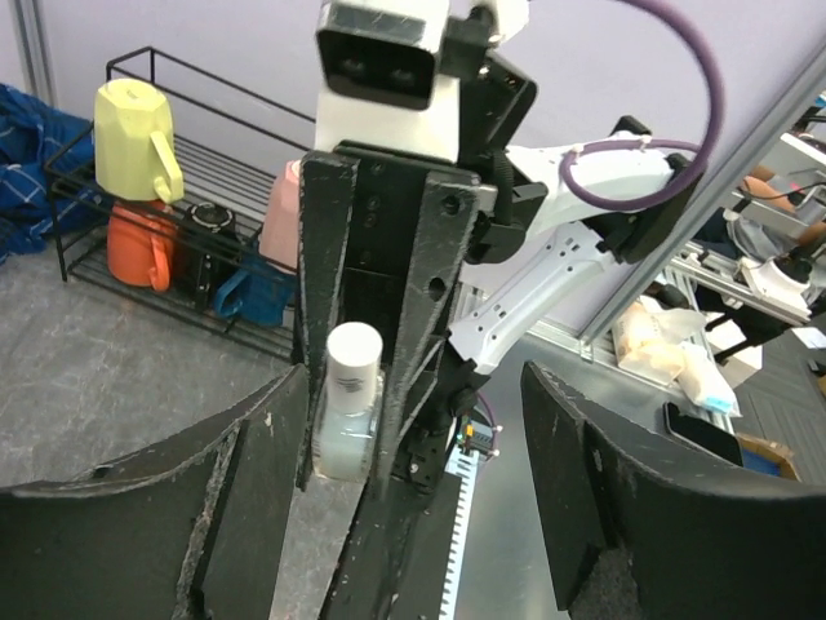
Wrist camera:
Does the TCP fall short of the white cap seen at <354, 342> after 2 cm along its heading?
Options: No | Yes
No
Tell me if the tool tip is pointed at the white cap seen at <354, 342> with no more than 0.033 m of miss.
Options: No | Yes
Yes
